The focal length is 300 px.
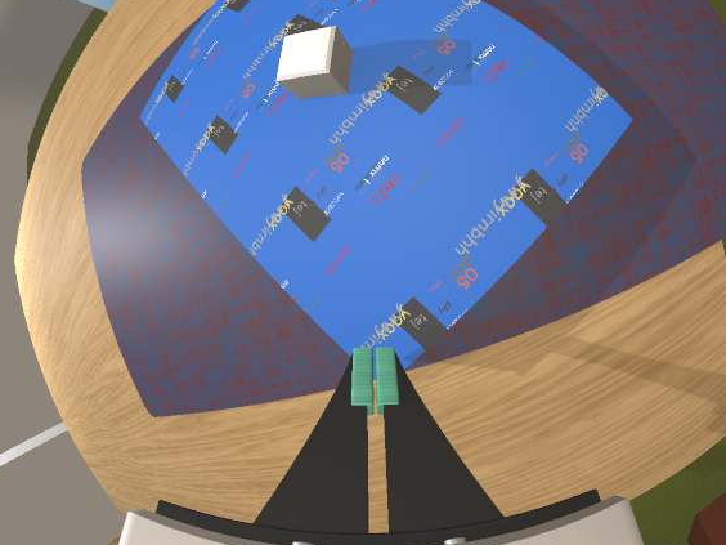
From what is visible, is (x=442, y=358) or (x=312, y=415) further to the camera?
(x=312, y=415)

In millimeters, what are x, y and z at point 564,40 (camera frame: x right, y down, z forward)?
(108, -129, 106)

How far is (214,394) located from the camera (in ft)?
0.679

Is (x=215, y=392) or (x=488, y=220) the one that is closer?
(x=488, y=220)

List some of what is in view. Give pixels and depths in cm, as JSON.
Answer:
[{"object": "cube", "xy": [316, 63], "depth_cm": 9.5}, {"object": "book", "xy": [385, 155], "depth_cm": 11.6}]

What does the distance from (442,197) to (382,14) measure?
95 millimetres

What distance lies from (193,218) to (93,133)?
9.85 inches

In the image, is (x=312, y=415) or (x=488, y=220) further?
(x=312, y=415)

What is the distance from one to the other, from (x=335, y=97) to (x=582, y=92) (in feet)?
0.352

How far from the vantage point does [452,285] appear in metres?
0.115

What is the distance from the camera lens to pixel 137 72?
203 millimetres

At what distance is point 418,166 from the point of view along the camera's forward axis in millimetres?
113

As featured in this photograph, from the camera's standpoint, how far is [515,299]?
135 mm

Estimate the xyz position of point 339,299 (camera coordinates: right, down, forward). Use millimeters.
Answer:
(-10, 12, 130)

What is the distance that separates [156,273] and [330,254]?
0.176 meters

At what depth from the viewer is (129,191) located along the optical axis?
0.699ft

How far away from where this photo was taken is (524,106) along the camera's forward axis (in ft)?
0.316

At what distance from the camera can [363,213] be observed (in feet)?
0.399
